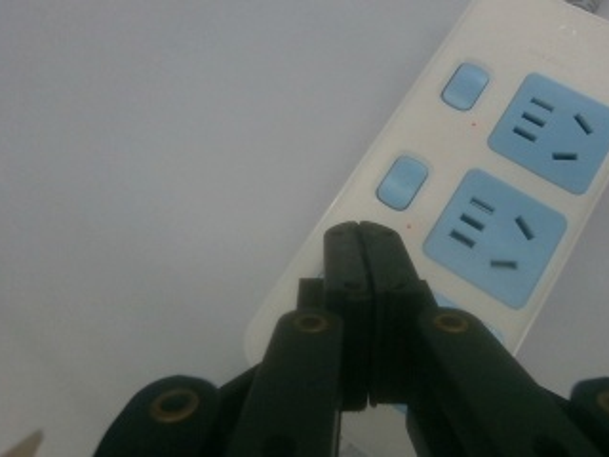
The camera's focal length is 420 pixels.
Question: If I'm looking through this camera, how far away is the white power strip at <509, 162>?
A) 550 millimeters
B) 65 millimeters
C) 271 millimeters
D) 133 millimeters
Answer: D) 133 millimeters

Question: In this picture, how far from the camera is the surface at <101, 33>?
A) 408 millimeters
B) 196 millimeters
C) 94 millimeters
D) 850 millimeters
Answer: B) 196 millimeters

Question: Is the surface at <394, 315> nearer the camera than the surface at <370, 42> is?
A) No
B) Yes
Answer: B) Yes

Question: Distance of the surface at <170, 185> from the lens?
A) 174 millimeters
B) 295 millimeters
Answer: A) 174 millimeters

